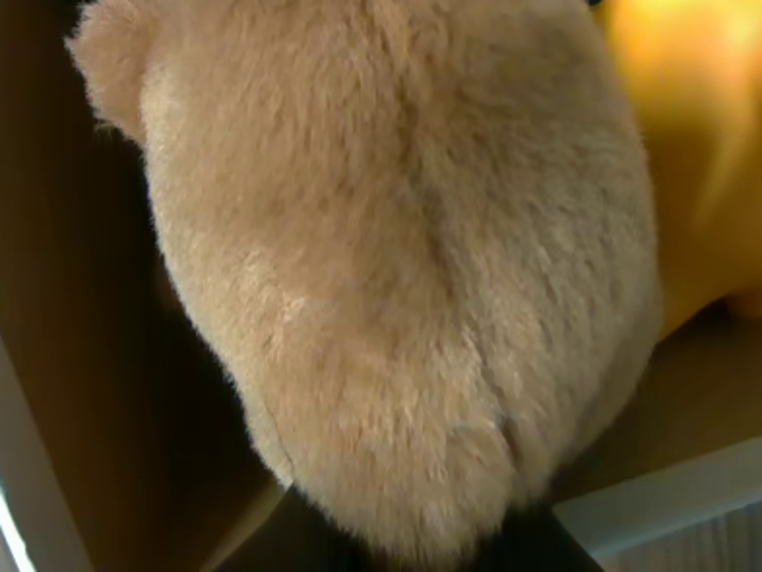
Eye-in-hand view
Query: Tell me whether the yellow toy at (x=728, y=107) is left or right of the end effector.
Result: right
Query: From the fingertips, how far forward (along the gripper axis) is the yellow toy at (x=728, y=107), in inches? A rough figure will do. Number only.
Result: 2
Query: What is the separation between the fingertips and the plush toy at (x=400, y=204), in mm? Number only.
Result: 45
